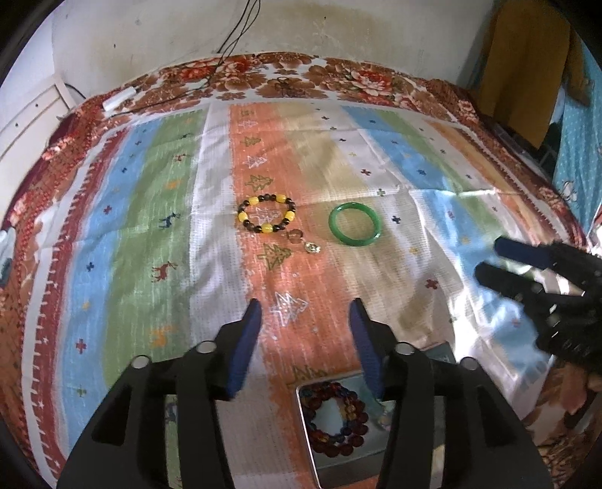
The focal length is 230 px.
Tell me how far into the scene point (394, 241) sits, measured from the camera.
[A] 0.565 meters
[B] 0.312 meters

B

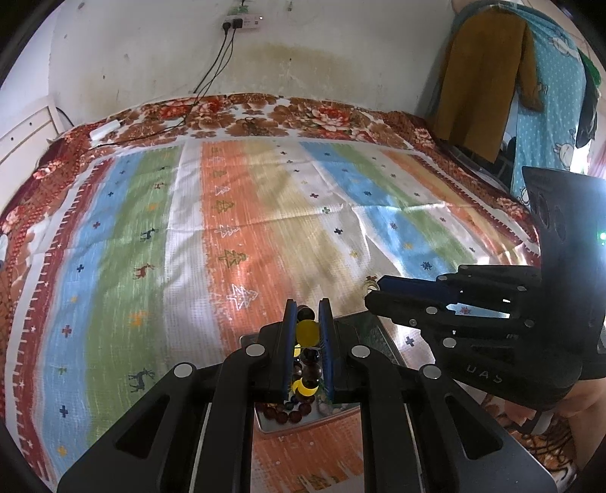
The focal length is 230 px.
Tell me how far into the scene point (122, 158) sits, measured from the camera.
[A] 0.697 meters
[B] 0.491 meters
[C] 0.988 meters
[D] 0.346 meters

B

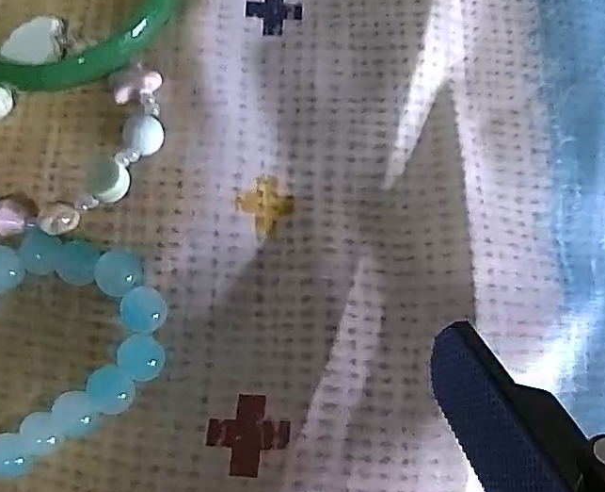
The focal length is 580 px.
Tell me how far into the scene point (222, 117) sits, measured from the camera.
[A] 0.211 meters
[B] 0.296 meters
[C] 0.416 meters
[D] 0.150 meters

D

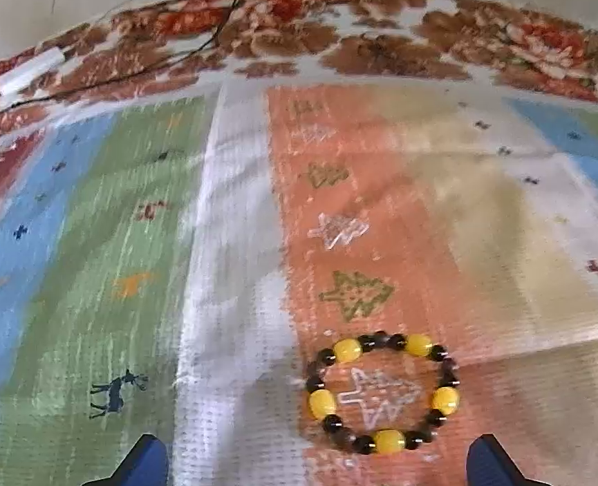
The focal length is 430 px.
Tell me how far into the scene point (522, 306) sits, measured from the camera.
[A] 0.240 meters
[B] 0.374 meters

A

